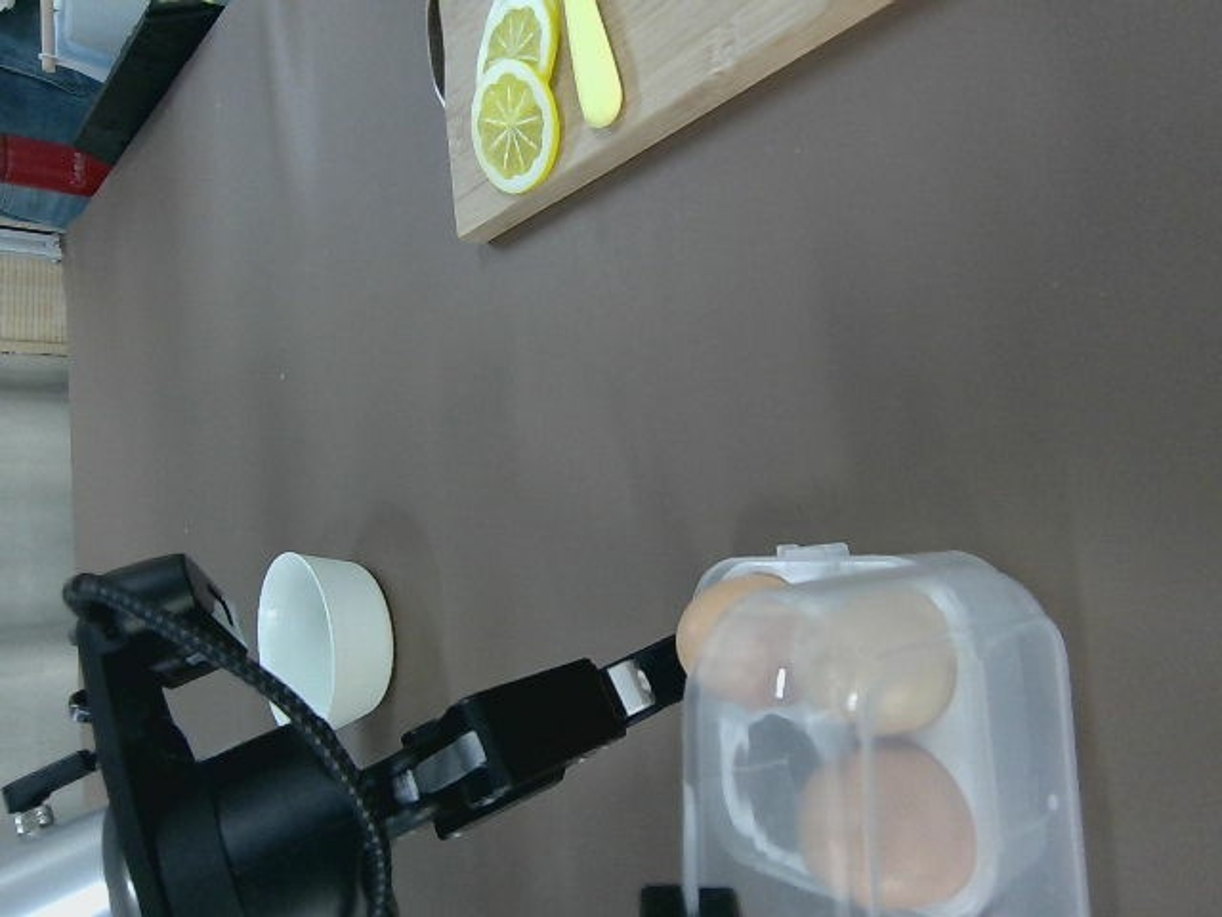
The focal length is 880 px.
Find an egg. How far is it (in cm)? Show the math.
Position in the image: (892, 810)
Edge pixels: (799, 826), (974, 826)
Size in pixels = 974 - 799 = 175 px
Actual size ~ 4.4 cm
Distance = focal length * actual size / size in pixels = 880 * 4.4 / 175 = 22.1 cm
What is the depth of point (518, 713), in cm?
26.0
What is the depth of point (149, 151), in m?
0.95
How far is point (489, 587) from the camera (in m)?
0.47
